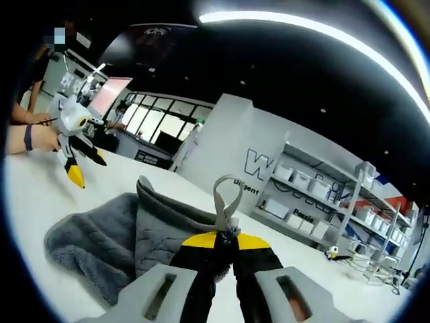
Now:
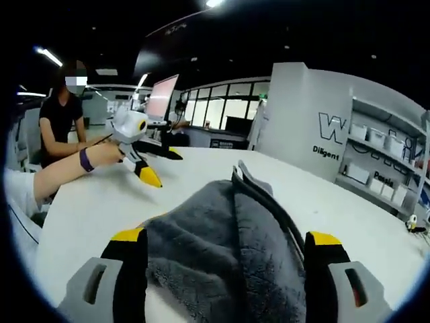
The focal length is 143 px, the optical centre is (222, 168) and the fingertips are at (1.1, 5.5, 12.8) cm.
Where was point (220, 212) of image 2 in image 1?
[129, 221]
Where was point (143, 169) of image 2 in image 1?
[72, 167]
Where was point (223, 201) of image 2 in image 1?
[132, 213]
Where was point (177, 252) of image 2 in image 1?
[92, 246]
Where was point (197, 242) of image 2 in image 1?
[107, 241]
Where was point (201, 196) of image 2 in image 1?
[115, 204]
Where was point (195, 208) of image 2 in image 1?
[109, 214]
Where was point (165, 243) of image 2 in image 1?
[83, 238]
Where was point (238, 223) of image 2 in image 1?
[137, 233]
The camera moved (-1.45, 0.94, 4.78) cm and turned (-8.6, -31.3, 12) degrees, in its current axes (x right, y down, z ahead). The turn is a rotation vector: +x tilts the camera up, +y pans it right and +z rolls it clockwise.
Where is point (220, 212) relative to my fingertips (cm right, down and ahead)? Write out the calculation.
In image 1: (129, 221)
Lens distortion: too large to triangulate
Estimated depth ≈ 24.3 cm
Right of the camera ≈ -0.5 cm
Down from the camera ≈ 7.8 cm
From the fingertips = (right, down, depth) - fingertips = (-0.5, 7.8, 24.3) - (1.1, 5.5, 12.8) = (-1.6, 2.3, 11.5) cm
Between the fingers? no
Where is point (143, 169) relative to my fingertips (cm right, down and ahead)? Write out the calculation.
In image 1: (72, 167)
Lens distortion: too large to triangulate
Estimated depth ≈ 23.5 cm
Right of the camera ≈ -14.8 cm
Down from the camera ≈ 0.3 cm
From the fingertips = (right, down, depth) - fingertips = (-14.8, 0.3, 23.5) - (1.1, 5.5, 12.8) = (-15.9, -5.2, 10.7) cm
Between the fingers? no
